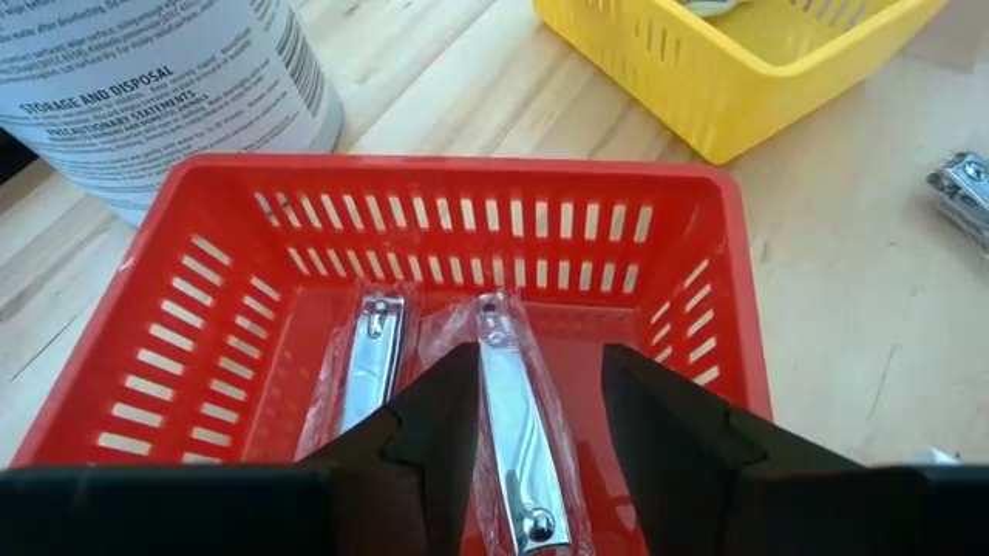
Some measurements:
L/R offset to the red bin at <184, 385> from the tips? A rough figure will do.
10 cm left, approximately.
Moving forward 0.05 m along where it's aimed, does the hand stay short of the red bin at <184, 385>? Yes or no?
no
